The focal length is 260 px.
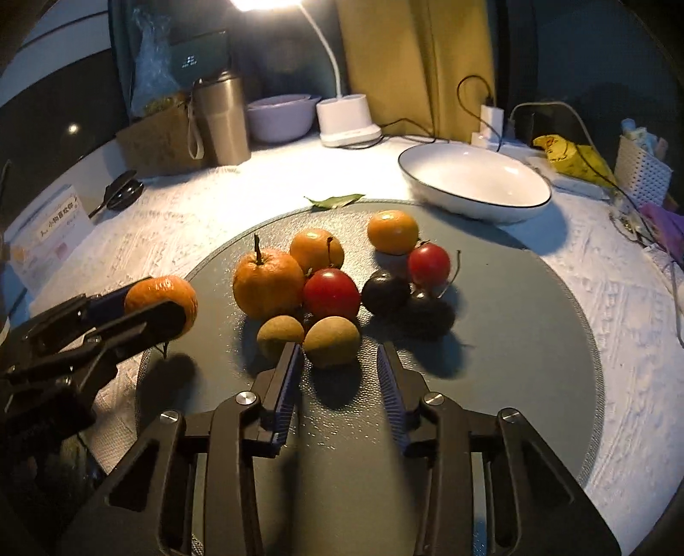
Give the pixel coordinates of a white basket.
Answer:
(641, 171)

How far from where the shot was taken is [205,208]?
0.28 metres

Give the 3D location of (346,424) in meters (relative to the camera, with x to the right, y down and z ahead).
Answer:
(0.004, 0.068, 0.111)

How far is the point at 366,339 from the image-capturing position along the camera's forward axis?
0.14m

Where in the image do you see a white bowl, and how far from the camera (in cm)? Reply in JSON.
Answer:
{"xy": [475, 182], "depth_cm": 26.2}

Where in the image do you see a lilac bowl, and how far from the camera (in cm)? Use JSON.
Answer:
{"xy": [280, 116], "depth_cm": 37.6}

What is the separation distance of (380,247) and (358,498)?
154mm

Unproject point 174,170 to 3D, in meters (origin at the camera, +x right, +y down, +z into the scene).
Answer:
(-0.307, -0.206, 0.395)

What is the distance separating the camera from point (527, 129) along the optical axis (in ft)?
0.99

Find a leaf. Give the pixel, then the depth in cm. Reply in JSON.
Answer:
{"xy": [334, 200], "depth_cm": 25.8}

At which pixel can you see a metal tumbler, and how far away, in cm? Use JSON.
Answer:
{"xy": [222, 118], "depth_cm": 31.6}

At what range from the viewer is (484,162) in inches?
11.17

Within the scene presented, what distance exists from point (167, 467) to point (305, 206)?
24.9 centimetres

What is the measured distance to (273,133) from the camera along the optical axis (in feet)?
1.33

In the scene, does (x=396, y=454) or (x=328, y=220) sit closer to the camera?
(x=396, y=454)

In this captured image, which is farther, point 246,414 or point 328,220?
point 328,220

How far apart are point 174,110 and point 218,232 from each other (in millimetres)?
272

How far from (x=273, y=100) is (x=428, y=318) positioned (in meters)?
0.53

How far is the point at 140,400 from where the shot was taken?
121mm

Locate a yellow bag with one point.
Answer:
(569,156)

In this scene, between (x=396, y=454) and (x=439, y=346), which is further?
(x=439, y=346)

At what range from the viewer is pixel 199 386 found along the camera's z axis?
0.424 feet

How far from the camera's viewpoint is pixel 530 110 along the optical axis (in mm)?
274
